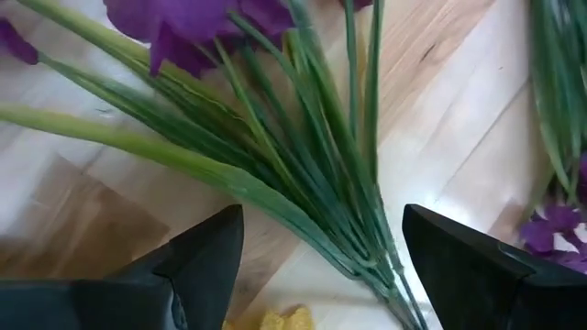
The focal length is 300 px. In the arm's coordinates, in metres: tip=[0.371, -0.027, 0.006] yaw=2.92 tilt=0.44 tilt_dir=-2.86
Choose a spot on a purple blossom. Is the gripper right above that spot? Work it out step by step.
Purple blossom: at (23, 53)
Where the gripper would land: (320, 217)
Gap right in the picture ≈ -0.086 m
Gap up in the picture ≈ 0.054 m
Picture right, in the arm's axes = (cos(yaw), sin(yaw)) = (cos(2.92), sin(2.92)) = (-0.976, 0.220)
Picture up, in the arm's axes = (-sin(yaw), cos(yaw)) = (-0.220, -0.976)
Move = gap right · picture right + gap up · picture up = -0.086 · (-0.976, 0.220) + 0.054 · (-0.220, -0.976) = (0.072, -0.072) m
Goal = tip + move = (0.371, -0.027) + (0.072, -0.072) = (0.443, -0.099) m
Distance to move = √(0.072² + (-0.072)²) = 0.102 m
Lined up (within 0.02 m)? 0.102 ≥ 0.02, so no
